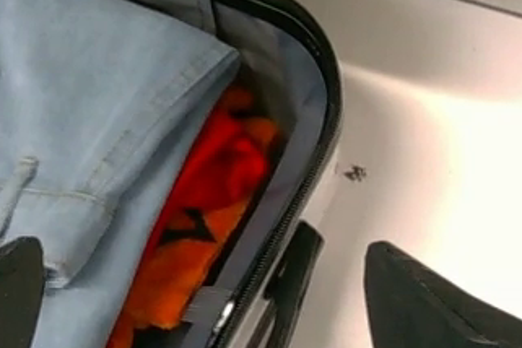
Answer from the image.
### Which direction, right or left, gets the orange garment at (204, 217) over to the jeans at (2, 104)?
left

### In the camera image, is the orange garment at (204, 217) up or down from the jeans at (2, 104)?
down

